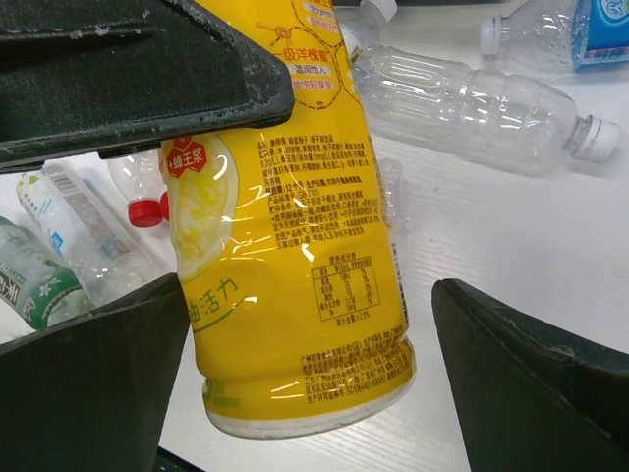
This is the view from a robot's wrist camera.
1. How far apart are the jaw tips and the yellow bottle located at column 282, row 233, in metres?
Approximately 0.050 m
